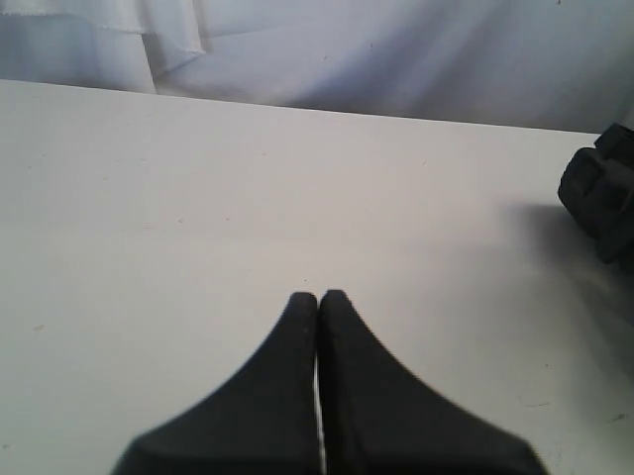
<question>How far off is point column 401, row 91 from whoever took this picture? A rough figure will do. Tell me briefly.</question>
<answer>Seen from the camera, point column 401, row 91 lies at a depth of 33 inches.</answer>
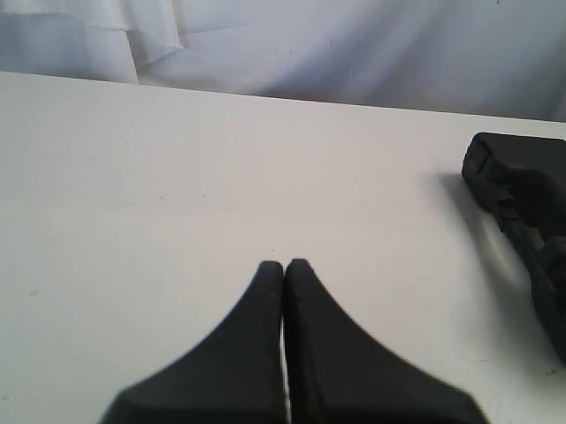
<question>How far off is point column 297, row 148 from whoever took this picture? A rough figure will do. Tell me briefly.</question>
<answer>Seen from the camera, point column 297, row 148 lies at a depth of 22 inches.</answer>
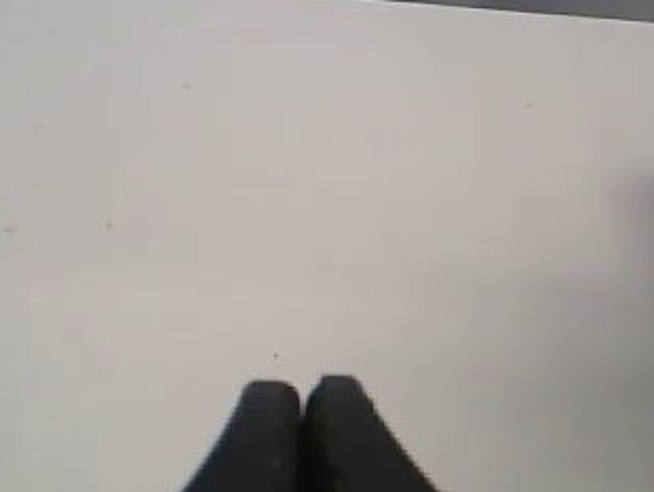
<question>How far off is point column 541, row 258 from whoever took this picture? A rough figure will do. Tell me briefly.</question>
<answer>Seen from the camera, point column 541, row 258 lies at a depth of 18 inches.</answer>
